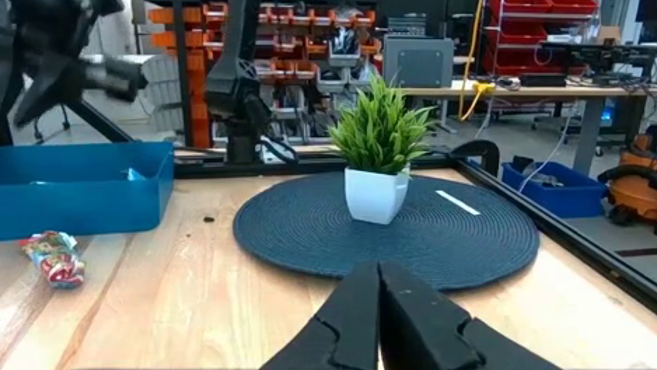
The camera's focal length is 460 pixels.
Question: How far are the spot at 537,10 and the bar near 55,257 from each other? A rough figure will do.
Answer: 5.1 meters

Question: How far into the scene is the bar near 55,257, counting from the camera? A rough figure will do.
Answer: 0.5 meters

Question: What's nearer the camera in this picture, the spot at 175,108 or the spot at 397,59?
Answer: the spot at 397,59

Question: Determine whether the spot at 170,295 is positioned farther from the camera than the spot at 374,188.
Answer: nope

